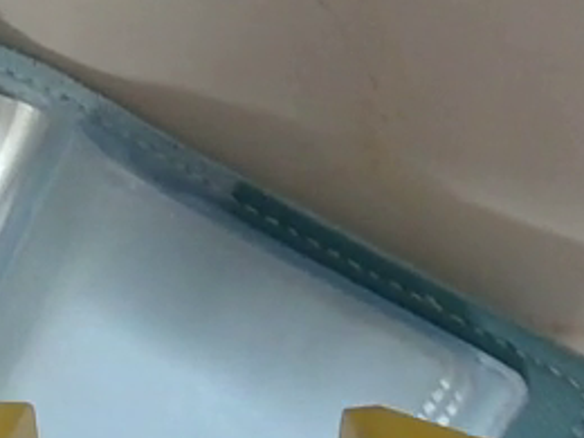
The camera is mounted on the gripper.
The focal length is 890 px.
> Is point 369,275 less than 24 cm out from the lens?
Yes.
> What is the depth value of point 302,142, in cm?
Looking through the camera, point 302,142 is about 12.7 cm away.
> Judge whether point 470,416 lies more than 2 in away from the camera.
Yes.
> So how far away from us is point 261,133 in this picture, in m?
The depth of point 261,133 is 0.126 m.
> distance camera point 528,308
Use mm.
The camera is separated from point 528,308 by 136 mm.
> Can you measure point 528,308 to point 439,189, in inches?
Straight-line distance, point 528,308 to point 439,189: 0.9 in.
